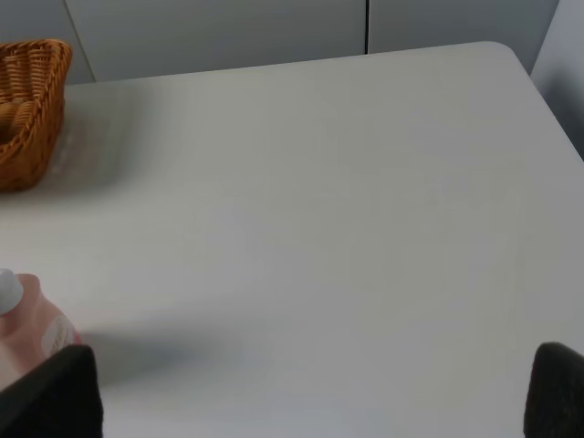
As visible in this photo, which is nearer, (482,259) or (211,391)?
(211,391)

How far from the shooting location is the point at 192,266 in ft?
1.538

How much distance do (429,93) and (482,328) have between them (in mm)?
287

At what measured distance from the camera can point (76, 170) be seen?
56.3cm

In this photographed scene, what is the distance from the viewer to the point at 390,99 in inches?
23.54

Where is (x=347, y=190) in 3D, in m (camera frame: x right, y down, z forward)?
(0.053, -0.031, 0.513)

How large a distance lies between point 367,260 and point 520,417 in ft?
0.524

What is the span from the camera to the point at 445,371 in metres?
0.389

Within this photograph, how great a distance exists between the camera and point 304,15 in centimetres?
75.9

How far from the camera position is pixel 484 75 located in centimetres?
61.0

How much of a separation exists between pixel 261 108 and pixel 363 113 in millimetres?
112

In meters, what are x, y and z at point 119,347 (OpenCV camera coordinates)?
(-0.130, 0.095, 0.423)

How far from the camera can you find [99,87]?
25.82 inches

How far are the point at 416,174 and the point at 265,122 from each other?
17.2 centimetres

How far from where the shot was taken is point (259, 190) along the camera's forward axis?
0.523 metres

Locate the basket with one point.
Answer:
(27, 109)
